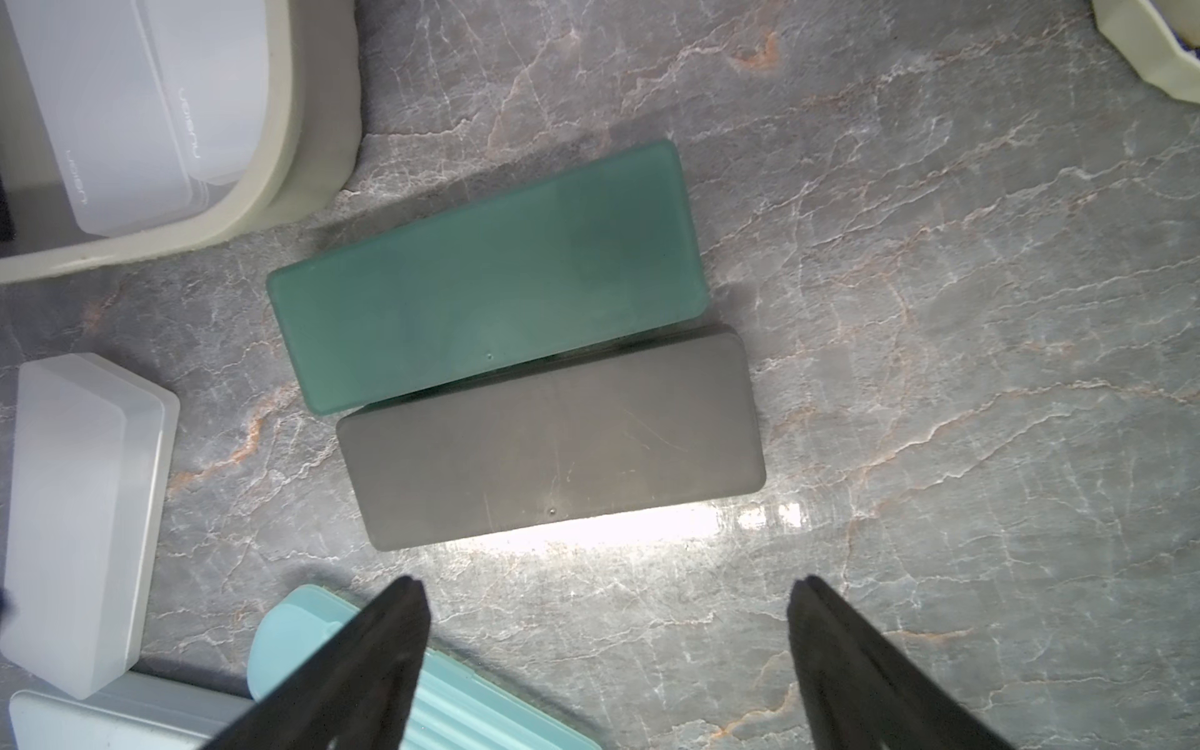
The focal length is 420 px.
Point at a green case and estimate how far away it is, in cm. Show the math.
Position in the image: (560, 267)
Opposite edges: (287, 347), (692, 224)
Apparent size = sqrt((692 - 287)^2 + (347 - 224)^2) = 423 px
Real size ≈ 18.7 cm
Depth = focal length * real size / apparent size = 420 * 18.7 / 423 = 18.6 cm
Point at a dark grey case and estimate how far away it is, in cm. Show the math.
Position in the image: (630, 430)
Opposite edges: (354, 490), (754, 407)
Apparent size = sqrt((754 - 354)^2 + (490 - 407)^2) = 409 px
Real size ≈ 18.8 cm
Depth = focal length * real size / apparent size = 420 * 18.8 / 409 = 19.3 cm
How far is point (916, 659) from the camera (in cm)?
20.9
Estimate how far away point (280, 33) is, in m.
0.136
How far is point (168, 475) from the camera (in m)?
0.250
